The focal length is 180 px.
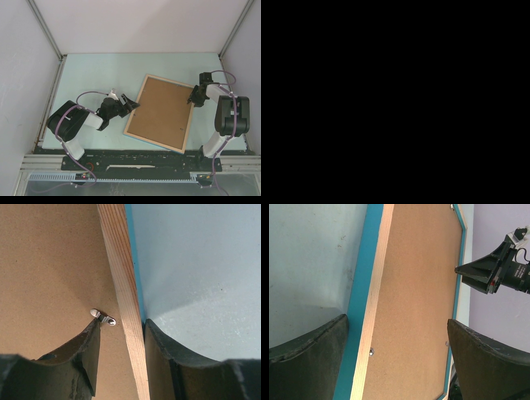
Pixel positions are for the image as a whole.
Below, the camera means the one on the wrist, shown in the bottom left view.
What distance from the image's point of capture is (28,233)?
0.417 feet

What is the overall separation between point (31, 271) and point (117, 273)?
3.01 inches

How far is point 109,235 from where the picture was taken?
0.117 m

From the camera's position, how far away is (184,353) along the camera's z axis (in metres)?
0.078

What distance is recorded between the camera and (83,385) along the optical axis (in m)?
0.074

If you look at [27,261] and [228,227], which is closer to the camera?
[228,227]

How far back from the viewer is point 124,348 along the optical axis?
0.546ft

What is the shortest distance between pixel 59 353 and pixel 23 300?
114 mm

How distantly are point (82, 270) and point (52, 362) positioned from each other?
8.8cm

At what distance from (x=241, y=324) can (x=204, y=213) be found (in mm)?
90

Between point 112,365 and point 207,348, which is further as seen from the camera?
point 112,365

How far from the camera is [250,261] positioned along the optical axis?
0.116 m

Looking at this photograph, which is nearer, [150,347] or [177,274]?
[150,347]

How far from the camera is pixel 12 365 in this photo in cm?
3.2

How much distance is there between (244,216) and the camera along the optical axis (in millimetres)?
103

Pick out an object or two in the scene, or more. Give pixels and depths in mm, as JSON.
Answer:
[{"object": "small metal turn clip", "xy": [103, 318], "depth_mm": 148}]

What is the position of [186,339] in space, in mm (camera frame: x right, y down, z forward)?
(50, 34, 159)

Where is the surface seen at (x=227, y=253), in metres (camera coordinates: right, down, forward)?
(0.063, -0.031, 0.115)
